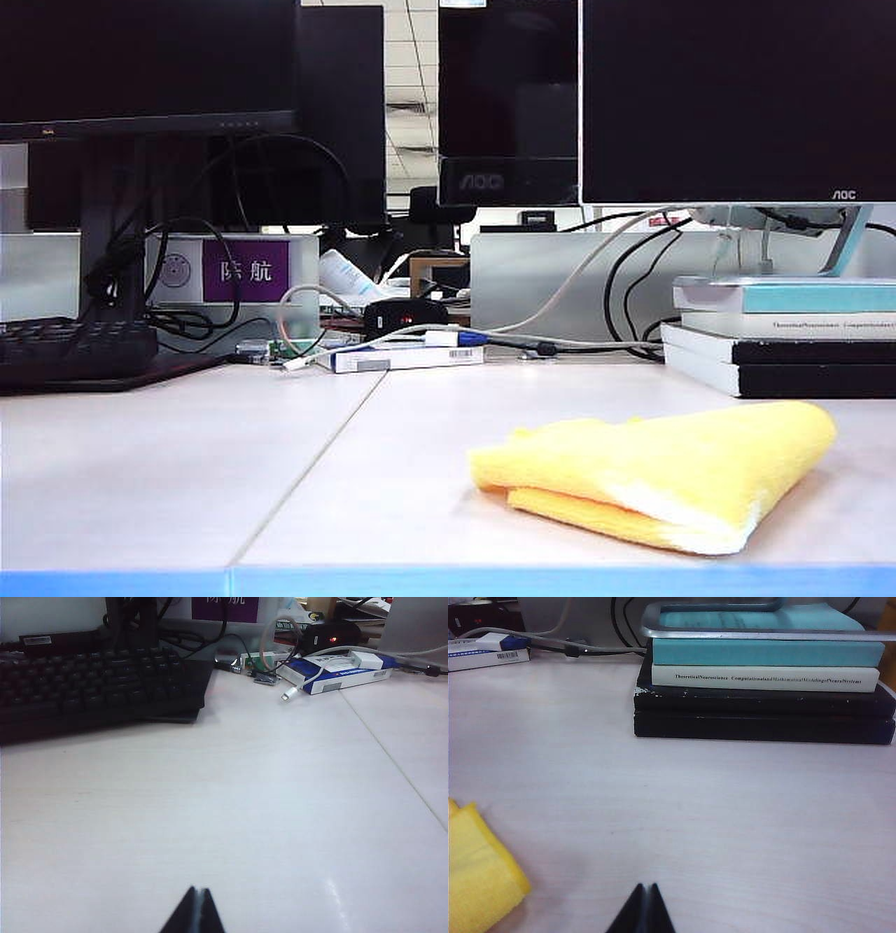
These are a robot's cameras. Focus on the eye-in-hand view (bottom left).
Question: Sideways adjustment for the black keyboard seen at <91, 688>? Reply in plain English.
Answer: For the fingers to line up with the black keyboard seen at <91, 688>, the hand should shift 15.8 cm to the left.

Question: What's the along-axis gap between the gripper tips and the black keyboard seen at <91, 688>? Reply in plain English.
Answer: Along the tool axis, the black keyboard seen at <91, 688> sits beyond the tool tip by 31.0 cm.

